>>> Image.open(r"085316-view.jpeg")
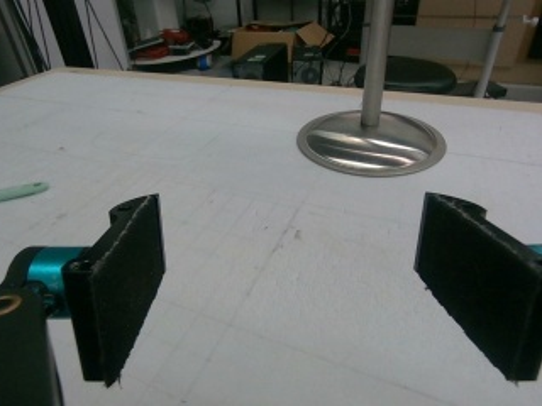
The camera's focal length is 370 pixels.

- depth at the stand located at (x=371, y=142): 14.5 in
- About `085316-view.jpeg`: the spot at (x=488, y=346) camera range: 3.1 in
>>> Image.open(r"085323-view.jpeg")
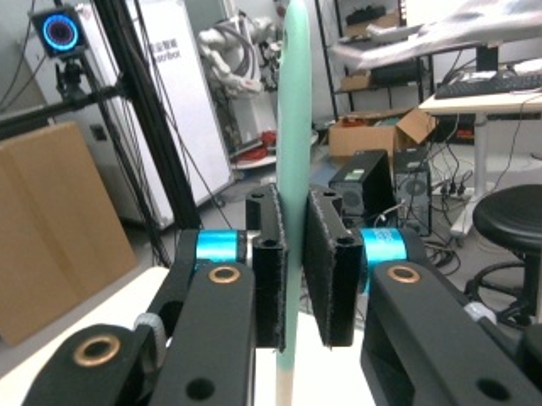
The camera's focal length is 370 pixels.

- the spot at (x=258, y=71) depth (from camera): 119.4 in
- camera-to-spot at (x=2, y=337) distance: 70.9 in
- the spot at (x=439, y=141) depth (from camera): 108.5 in
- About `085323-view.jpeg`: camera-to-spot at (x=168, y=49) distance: 89.2 in
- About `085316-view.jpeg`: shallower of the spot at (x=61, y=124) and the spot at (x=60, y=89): the spot at (x=61, y=124)
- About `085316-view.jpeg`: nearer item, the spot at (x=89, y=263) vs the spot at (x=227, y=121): the spot at (x=89, y=263)
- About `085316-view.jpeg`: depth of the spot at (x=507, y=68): 91.9 in
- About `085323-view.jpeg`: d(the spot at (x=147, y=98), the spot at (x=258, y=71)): 71.8 in
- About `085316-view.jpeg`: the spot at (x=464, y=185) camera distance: 12.6 in
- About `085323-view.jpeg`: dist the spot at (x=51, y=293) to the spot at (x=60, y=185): 22.0 in
